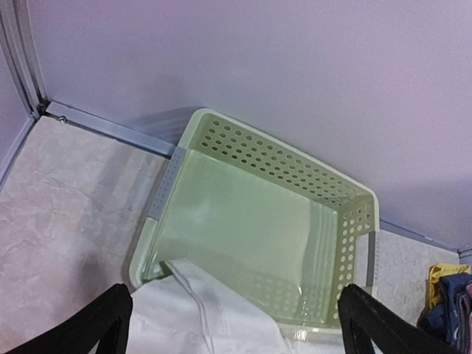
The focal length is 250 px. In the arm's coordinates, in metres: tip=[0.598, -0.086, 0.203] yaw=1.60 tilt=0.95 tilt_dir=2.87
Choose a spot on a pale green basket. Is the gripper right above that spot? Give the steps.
Pale green basket: pixel (262, 215)
Where the gripper would land: (178, 293)
Offset right in the image ≈ 0.126 m
Offset up in the image ≈ 0.106 m
Image right, in the arm's axes = (cos(yaw), sin(yaw)) = (cos(1.60), sin(1.60)) = (-0.029, 1.000)
Image up, in the arm's axes = (-sin(yaw), cos(yaw)) = (-1.000, -0.029)
Move = offset right · image right + offset up · image up = 0.126 · (-0.029, 1.000) + 0.106 · (-1.000, -0.029) = (-0.110, 0.123) m
Target = tip + move = (0.598, -0.086) + (-0.110, 0.123) = (0.488, 0.037) m
Distance to move = √((-0.110)² + 0.123²) = 0.165 m
Lined up (within 0.02 m)? 0.165 ≥ 0.02, so no
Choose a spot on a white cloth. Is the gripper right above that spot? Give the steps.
White cloth: pixel (186, 313)
Where the gripper would land: (178, 293)
Offset right in the image ≈ 0.008 m
Offset up in the image ≈ -0.019 m
Image right, in the arm's axes = (cos(yaw), sin(yaw)) = (cos(1.60), sin(1.60)) = (-0.029, 1.000)
Image up, in the arm's axes = (-sin(yaw), cos(yaw)) = (-1.000, -0.029)
Move = offset right · image right + offset up · image up = 0.008 · (-0.029, 1.000) + (-0.019) · (-1.000, -0.029) = (0.019, 0.009) m
Target = tip + move = (0.598, -0.086) + (0.019, 0.009) = (0.617, -0.077) m
Distance to move = √(0.019² + 0.009²) = 0.021 m
Lined up (within 0.02 m)? 0.021 ≥ 0.02, so no
